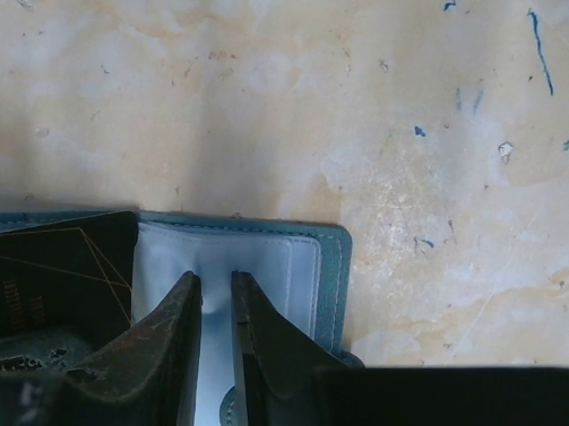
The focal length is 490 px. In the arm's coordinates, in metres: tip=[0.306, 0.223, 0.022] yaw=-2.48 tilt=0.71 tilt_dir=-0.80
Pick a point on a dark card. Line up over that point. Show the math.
Dark card: pixel (39, 277)
Where the gripper would land: (220, 275)
Gap right in the image ~ -0.052 m
Gap up in the image ~ 0.002 m
Image right, in the arm's axes = (cos(yaw), sin(yaw)) = (cos(-2.48), sin(-2.48)) = (-0.789, -0.614)
Image up, in the arm's axes = (-sin(yaw), cos(yaw)) = (0.614, -0.789)
Move = gap right * image right + gap up * image up = -0.052 * (-0.789, -0.614) + 0.002 * (0.614, -0.789) = (0.042, 0.030) m
New position = tip + move = (0.306, 0.223) + (0.042, 0.030) = (0.348, 0.253) m
Length of the move = sqrt(0.042**2 + 0.030**2) = 0.052 m
Lined up before moving (within 0.02 m)? 0.052 >= 0.02, so no
